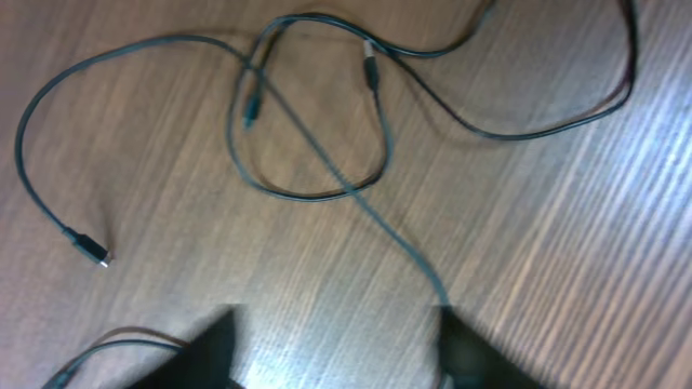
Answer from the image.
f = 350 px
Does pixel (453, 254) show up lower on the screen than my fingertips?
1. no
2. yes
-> 1
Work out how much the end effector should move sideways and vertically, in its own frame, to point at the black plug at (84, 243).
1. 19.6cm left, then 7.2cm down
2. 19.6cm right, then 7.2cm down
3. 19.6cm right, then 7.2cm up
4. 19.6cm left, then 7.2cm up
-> 1
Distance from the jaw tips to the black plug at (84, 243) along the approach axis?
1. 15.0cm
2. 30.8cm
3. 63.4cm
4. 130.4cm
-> 1
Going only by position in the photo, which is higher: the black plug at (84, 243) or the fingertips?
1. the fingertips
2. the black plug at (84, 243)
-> 2
